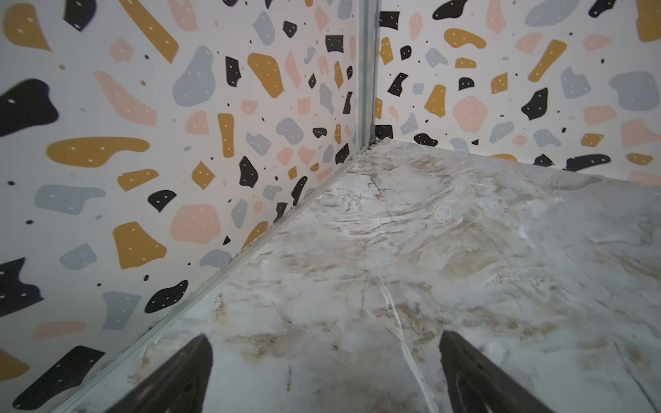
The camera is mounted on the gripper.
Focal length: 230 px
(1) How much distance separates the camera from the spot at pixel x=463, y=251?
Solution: Roughly 259 millimeters
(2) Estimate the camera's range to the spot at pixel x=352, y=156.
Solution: Roughly 554 millimeters
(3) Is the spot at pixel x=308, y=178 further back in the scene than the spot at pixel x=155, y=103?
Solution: Yes
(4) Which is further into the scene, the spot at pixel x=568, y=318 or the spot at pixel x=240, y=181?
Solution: The spot at pixel x=240, y=181
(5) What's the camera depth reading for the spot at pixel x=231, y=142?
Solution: Roughly 297 millimeters
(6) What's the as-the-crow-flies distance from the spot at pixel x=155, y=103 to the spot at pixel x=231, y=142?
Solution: Roughly 87 millimeters
